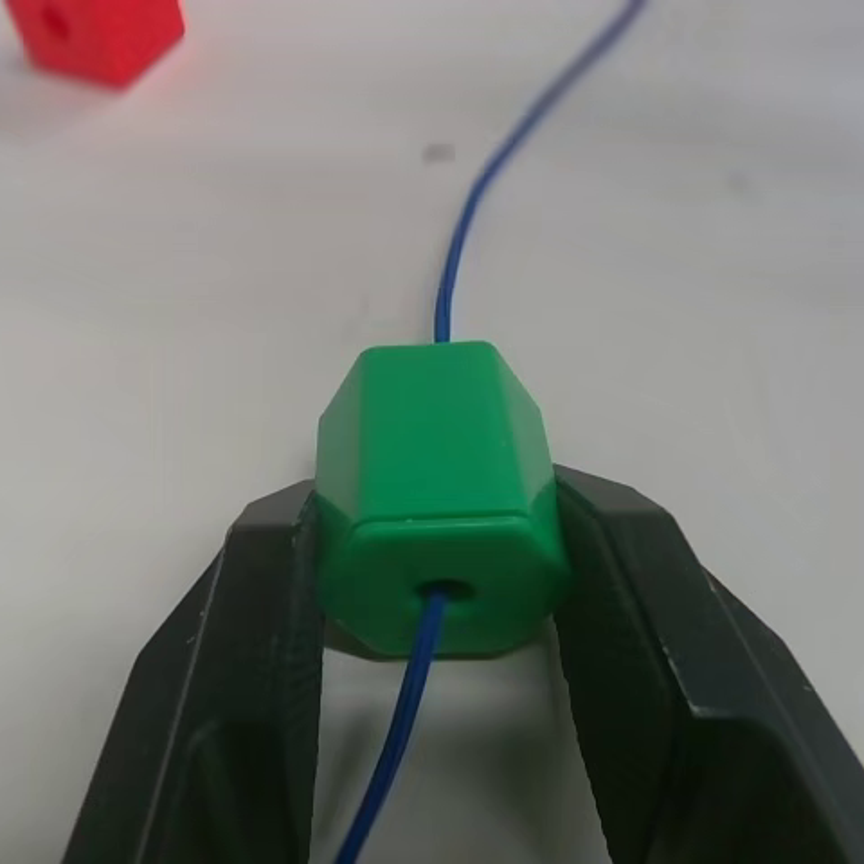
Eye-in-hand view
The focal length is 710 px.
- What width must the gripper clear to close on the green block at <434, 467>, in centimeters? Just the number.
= 2.8
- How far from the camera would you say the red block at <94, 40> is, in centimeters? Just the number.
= 17.1
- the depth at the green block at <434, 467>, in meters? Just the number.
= 0.080
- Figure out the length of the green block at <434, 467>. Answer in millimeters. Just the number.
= 40
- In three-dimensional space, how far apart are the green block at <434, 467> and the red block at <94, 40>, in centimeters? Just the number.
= 15.3
